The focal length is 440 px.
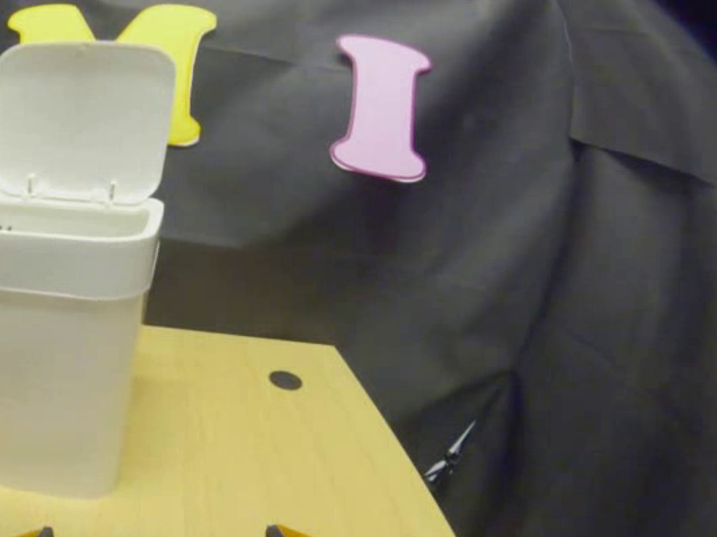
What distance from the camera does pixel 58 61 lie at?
30.4cm

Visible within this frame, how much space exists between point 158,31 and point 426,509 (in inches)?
33.69

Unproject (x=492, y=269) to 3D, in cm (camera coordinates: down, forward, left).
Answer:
(-1.1, 82.1, -26.8)

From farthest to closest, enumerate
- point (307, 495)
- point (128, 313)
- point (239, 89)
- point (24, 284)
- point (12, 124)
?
point (239, 89)
point (307, 495)
point (12, 124)
point (128, 313)
point (24, 284)

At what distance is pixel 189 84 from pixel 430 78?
0.404 m

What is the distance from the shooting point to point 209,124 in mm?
621

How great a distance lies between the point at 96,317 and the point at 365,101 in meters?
0.587

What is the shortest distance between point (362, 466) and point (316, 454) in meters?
0.064

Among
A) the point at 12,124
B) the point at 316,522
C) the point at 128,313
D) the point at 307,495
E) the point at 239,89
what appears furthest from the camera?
the point at 239,89

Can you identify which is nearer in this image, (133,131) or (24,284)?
(24,284)

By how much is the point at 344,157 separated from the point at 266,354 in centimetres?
39.4

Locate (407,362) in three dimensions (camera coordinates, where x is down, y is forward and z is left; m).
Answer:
(0.199, 0.843, -0.103)

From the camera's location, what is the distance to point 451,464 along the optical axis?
0.998m

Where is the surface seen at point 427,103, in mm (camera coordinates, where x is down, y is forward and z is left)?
(-322, 701, -152)

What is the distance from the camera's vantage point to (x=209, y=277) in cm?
68.0

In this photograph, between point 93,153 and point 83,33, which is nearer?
point 93,153

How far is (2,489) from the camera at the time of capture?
9.62 inches

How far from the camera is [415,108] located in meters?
0.697

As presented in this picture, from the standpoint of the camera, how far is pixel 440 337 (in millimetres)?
839

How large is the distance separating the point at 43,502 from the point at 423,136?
78.5 cm

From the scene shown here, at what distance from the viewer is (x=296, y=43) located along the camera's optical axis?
0.640 metres

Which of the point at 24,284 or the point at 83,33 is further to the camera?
the point at 83,33

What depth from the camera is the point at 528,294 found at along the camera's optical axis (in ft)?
2.786
